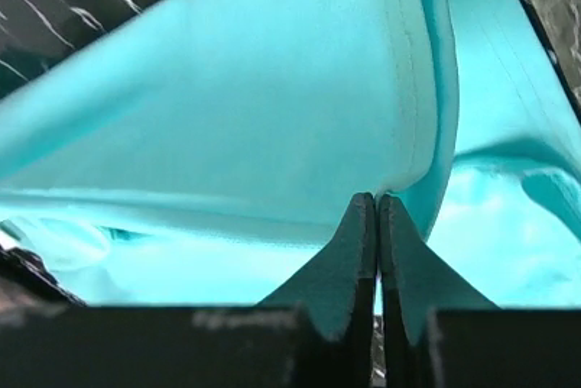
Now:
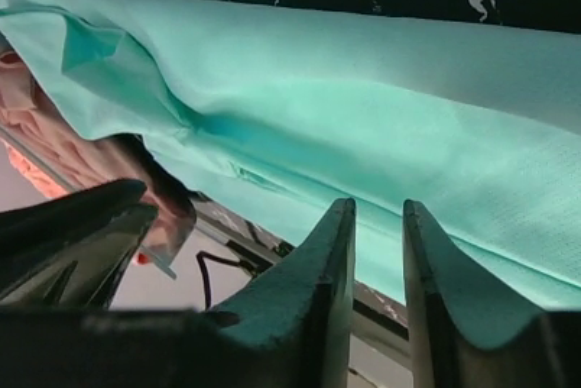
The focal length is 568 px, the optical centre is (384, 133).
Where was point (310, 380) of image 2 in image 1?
on the gripper
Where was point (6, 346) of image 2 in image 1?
on the gripper
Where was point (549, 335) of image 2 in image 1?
on the gripper
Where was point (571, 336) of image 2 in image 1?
on the gripper
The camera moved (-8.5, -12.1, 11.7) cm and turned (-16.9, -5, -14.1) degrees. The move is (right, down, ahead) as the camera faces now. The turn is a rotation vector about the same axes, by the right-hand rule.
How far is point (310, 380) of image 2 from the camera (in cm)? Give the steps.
Same point in image 1: it moves with the camera, so can't triangulate
Depth: about 5.6 cm
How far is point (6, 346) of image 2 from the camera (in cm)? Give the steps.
Same point in image 1: it moves with the camera, so can't triangulate
Depth: about 3.3 cm
